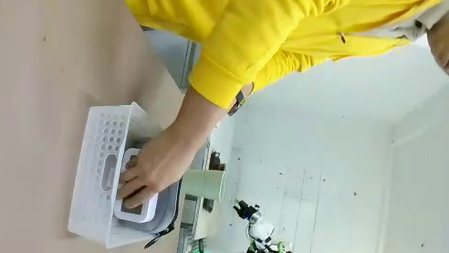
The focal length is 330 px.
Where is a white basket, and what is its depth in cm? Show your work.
Pixel: (113, 126)
Edges: (109, 248), (119, 106)
Span in pixels = √((119 − 109)² + (248 − 106)²) = 142 px
Real span ≈ 20.3 cm
Depth = focal length × real span ÷ span in pixels = 330 × 20.3 ÷ 142 = 47.2 cm
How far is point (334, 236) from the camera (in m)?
3.258
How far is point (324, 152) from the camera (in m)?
3.440
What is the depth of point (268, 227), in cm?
209.7
